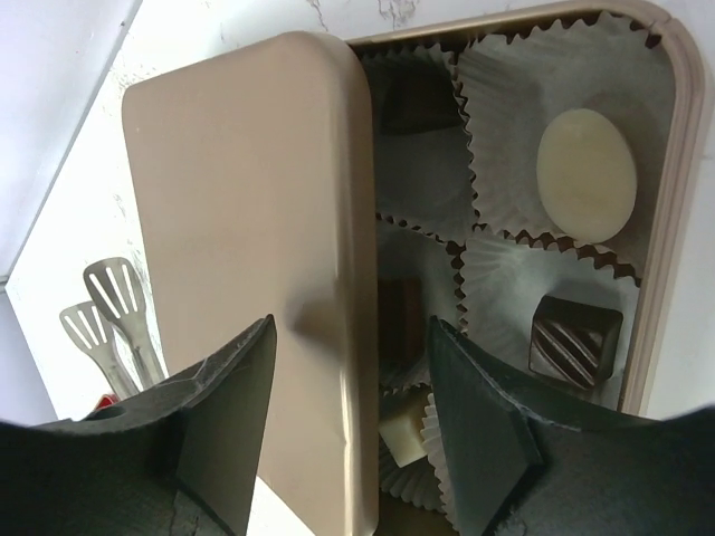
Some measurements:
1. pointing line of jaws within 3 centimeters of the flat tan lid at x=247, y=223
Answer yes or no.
no
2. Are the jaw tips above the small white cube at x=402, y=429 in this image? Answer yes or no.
yes
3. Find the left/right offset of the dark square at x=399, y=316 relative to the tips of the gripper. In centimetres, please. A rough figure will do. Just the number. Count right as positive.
+2
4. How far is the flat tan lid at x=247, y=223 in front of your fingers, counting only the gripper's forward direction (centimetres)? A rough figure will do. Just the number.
4
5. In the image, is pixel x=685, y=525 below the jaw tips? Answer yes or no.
yes
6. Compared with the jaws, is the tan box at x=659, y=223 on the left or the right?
right
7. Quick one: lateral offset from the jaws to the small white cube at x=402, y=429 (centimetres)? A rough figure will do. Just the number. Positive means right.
+2
